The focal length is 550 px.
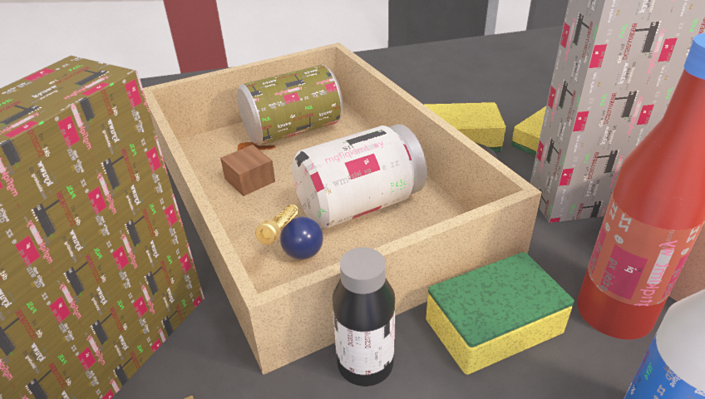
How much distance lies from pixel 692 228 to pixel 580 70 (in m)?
0.159

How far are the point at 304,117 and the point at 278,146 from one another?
53 millimetres

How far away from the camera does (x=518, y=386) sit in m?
0.401

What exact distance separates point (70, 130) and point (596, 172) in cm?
43.7

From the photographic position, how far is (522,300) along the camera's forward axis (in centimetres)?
41.5

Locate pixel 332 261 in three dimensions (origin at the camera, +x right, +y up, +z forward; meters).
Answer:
(-0.018, -0.057, 0.505)

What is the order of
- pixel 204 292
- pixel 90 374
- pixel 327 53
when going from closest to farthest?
pixel 90 374
pixel 204 292
pixel 327 53

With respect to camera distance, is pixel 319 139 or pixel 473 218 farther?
pixel 319 139

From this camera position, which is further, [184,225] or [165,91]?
[165,91]

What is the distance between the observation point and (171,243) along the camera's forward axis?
41.8 centimetres

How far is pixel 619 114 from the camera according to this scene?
473 mm

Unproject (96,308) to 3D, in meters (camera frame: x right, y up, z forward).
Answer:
(-0.172, -0.073, 0.367)

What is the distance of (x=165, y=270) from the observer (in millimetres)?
420

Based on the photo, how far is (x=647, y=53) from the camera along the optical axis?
440mm

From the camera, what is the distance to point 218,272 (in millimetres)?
483

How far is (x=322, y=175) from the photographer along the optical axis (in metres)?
0.491

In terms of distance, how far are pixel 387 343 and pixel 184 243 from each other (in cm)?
17.8
